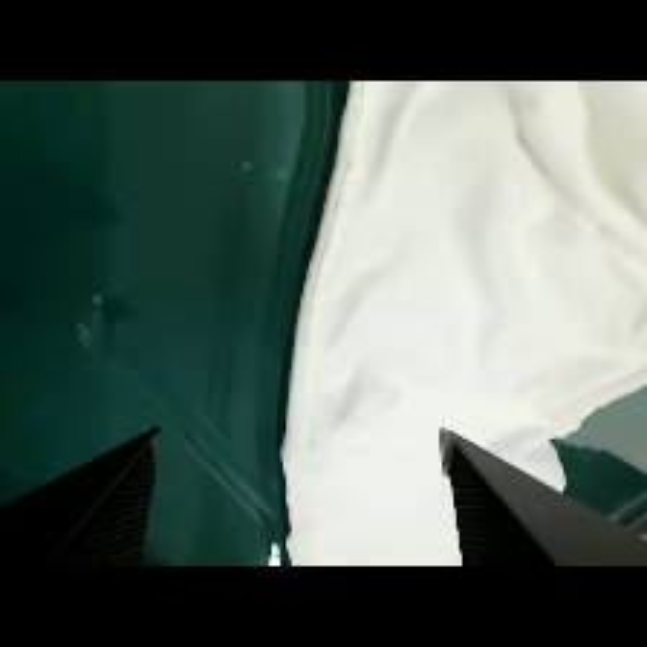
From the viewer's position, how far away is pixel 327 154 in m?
0.24

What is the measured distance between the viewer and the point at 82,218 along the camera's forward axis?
191mm

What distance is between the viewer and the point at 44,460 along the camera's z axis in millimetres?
217

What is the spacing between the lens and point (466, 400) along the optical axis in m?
0.37

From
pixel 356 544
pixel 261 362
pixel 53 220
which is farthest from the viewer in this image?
pixel 356 544

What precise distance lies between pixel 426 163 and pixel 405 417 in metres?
0.13

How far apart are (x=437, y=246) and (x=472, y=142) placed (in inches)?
1.77

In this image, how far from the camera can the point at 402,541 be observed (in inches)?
15.34

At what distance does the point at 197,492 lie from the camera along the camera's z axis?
0.876 feet

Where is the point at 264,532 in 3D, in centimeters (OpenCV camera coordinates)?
(-1.6, 8.7, 30.4)

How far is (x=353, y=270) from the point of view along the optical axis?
0.890ft

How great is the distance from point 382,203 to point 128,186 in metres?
0.11

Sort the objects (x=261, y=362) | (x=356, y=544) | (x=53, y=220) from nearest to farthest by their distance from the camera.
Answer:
(x=53, y=220) → (x=261, y=362) → (x=356, y=544)

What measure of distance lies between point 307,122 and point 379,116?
0.108ft

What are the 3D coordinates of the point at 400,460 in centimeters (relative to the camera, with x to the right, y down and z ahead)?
(5.0, 6.4, 35.1)

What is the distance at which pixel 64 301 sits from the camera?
7.81 inches

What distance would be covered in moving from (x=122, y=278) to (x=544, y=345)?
0.27 meters

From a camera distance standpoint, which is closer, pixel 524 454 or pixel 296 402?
pixel 296 402

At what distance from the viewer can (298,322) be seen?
26.4 centimetres

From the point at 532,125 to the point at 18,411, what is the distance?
0.791ft

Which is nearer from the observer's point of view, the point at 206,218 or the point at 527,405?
the point at 206,218

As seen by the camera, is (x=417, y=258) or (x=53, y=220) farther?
(x=417, y=258)

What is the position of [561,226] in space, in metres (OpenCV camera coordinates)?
(0.133, -0.055, 0.355)
